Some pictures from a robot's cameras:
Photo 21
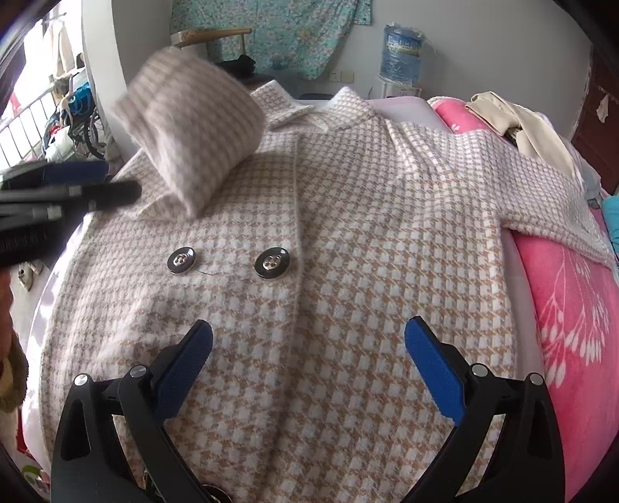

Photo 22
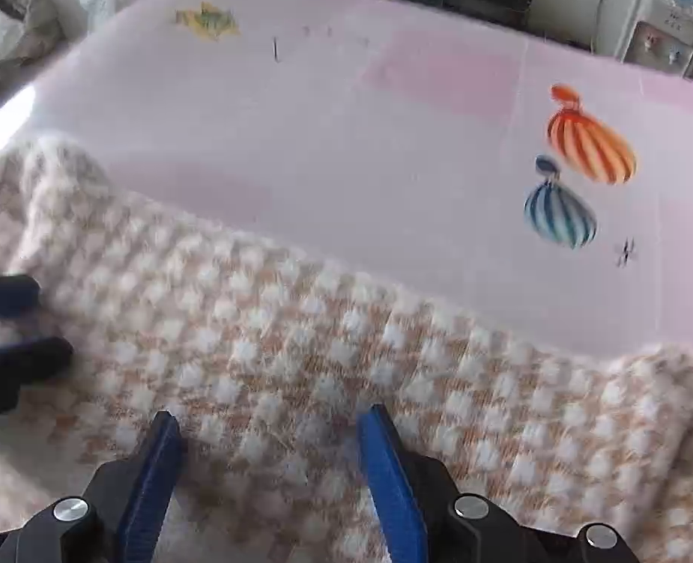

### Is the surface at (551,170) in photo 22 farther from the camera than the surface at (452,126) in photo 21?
No

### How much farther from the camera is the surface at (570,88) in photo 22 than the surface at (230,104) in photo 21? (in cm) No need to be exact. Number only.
10

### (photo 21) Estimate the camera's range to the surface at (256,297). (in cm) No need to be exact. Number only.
15

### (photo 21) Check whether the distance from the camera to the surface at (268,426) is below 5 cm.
No

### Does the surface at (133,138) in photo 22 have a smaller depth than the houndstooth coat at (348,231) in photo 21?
No

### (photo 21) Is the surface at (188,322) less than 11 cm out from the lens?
No

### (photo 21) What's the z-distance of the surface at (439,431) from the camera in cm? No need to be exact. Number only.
10

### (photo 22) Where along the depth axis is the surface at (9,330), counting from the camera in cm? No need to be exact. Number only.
13

